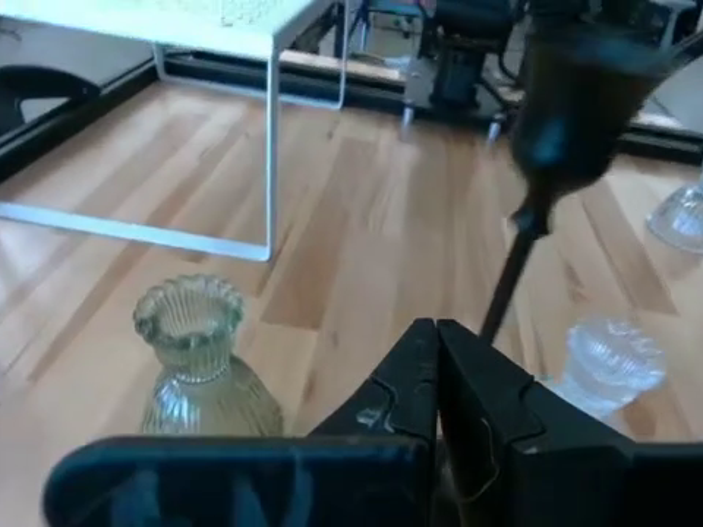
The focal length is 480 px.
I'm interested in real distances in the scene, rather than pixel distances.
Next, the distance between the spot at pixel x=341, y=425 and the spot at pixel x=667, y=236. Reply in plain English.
The straight-line distance between the spot at pixel x=341, y=425 and the spot at pixel x=667, y=236 is 0.477 meters.
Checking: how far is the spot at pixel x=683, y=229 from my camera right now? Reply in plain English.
The depth of the spot at pixel x=683, y=229 is 0.418 meters.
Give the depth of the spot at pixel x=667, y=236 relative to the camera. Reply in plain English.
The camera is separated from the spot at pixel x=667, y=236 by 0.427 meters.
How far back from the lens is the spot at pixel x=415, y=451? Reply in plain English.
From the viewpoint of this photo, the spot at pixel x=415, y=451 is 0.036 meters away.
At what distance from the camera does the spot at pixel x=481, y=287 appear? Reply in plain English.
Along the camera's viewing axis, the spot at pixel x=481, y=287 is 0.353 meters out.
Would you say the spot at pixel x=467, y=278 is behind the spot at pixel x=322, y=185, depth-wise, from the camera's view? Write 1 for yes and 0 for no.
0
